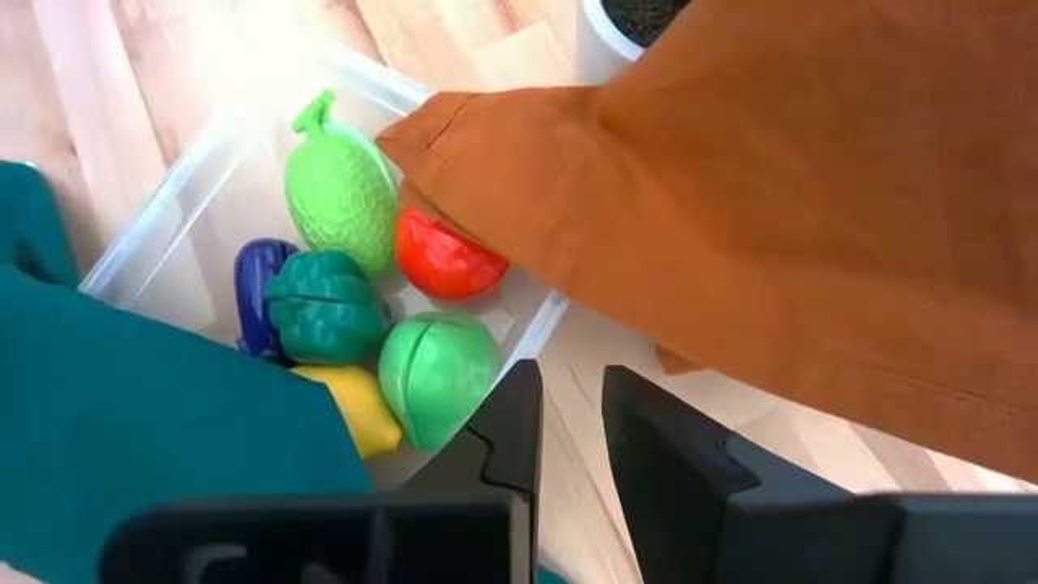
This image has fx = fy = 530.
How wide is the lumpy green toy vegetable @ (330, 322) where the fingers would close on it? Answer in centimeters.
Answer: 4.8
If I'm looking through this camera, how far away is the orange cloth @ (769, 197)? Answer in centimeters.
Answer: 14.7
